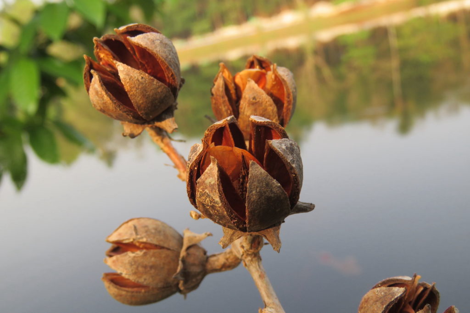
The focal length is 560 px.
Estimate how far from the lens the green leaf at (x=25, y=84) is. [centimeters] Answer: 22.5 centimetres.
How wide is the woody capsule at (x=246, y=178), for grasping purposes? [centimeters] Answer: 2.1 centimetres.
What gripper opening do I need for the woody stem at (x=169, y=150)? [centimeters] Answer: 0.2 centimetres.
